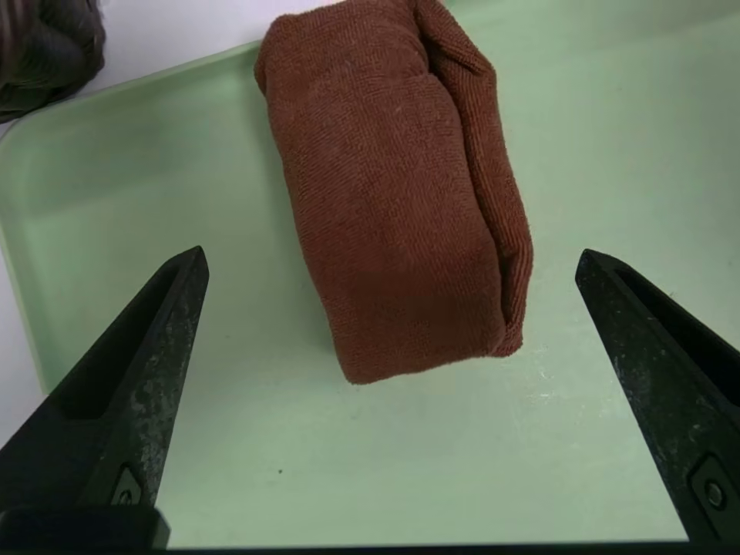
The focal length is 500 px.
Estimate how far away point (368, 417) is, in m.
0.220
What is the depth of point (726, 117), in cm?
20.7
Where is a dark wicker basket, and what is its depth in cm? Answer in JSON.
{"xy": [5, 55], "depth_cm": 12.8}
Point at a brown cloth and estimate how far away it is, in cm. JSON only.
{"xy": [375, 74], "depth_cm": 16.0}
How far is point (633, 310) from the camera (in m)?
0.097
